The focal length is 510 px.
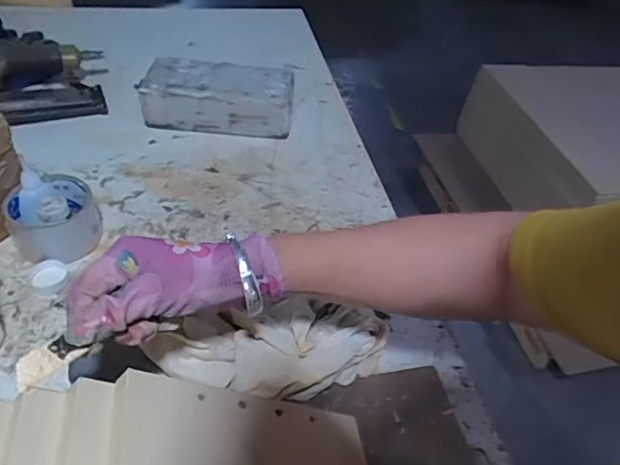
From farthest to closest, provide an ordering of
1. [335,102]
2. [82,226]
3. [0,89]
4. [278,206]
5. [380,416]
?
[335,102] → [0,89] → [278,206] → [82,226] → [380,416]

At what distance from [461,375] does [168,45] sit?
76.4 cm

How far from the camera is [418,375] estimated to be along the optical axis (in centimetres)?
47.1

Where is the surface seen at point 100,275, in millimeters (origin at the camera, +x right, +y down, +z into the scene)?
(-136, 28, 341)

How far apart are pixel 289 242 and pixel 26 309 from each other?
307 millimetres

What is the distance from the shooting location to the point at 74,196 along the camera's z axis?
591 millimetres

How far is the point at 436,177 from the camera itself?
2.014 meters

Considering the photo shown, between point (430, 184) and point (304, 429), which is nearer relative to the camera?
point (304, 429)

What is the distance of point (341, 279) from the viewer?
37.5 cm

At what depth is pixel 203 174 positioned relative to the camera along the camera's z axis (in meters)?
0.686

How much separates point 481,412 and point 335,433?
3.850 feet

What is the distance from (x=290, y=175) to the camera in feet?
2.264

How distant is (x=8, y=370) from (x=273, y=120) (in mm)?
447

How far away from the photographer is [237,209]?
25.28 inches

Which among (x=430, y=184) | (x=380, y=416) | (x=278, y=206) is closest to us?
(x=380, y=416)

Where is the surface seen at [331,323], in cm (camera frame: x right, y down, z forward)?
(2.1, 8.6, 48.1)

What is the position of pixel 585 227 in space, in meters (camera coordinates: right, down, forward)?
(0.163, -0.003, 0.296)

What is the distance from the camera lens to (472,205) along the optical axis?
194.8cm

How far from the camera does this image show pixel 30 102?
0.724m

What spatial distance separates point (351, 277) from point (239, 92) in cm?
43.2

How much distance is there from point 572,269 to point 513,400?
4.181 feet

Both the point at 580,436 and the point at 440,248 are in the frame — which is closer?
the point at 440,248

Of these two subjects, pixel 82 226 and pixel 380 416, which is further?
pixel 82 226
